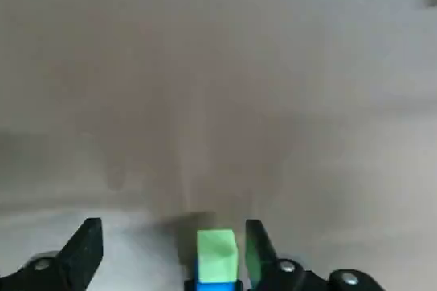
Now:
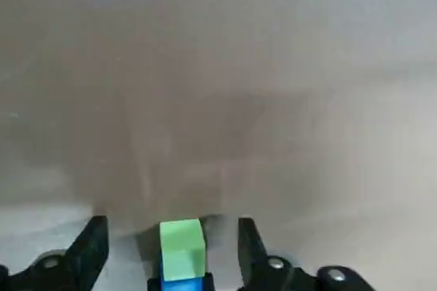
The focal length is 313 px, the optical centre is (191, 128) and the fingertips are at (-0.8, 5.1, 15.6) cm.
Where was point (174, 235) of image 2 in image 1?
[209, 243]
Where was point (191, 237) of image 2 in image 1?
[224, 245]
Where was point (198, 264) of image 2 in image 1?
[229, 270]
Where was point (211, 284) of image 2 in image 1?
[241, 290]
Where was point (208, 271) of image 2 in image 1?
[239, 278]
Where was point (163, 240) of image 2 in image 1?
[199, 246]
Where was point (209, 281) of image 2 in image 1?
[239, 287]
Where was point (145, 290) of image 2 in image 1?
out of view
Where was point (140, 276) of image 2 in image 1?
[177, 277]
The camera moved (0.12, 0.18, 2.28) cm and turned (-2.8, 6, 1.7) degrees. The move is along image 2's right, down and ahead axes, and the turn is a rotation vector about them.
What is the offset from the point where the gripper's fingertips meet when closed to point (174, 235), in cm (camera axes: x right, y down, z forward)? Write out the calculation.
Same point in image 1: (209, 243)
Lens distortion: small
With the camera's turn undone = (209, 243) rotated by (2.8, -6, -1.7) degrees = (179, 226)
Disparity in y = 226 - 235 = -9 px, too small to triangulate
Depth ≈ 14.3 cm
Right of the camera = (x - centre x) × depth / focal length = (174 - 191) × 14.3 / 313 = -0.8 cm
Down from the camera = (y - centre y) × depth / focal length = (235 - 128) × 14.3 / 313 = 4.9 cm
From the fingertips = (right, down, depth) - fingertips = (-0.8, 4.9, 14.3) - (-0.8, 5.1, 15.6) = (0.0, -0.2, -1.3) cm
Between the fingers? yes
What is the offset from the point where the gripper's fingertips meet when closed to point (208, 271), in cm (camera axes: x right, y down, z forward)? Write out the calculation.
Same point in image 1: (239, 278)
Lens distortion: small
With the camera's turn undone = (239, 278) rotated by (2.8, -6, -1.7) degrees = (209, 257)
Disparity in y = 257 - 271 = -14 px
Pixels from centre = 257 - 128 = 129 px
Depth = (focal length × move down - pixels from centre × move ahead) / disparity = (313 × 0.18 - 129 × 2.28) / (-14) = (56.34 - 294.12) / (-14) = -237.78 / (-14) = 17.0 cm
Right of the camera = (x - centre x) × depth / focal length = (208 - 191) × 17.0 / 313 = 0.9 cm
Down from the camera = (y - centre y) × depth / focal length = (271 - 128) × 17.0 / 313 = 7.8 cm
From the fingertips = (right, down, depth) - fingertips = (0.9, 7.8, 17.0) - (-0.8, 5.1, 15.6) = (1.7, 2.7, 1.4) cm
Between the fingers? no
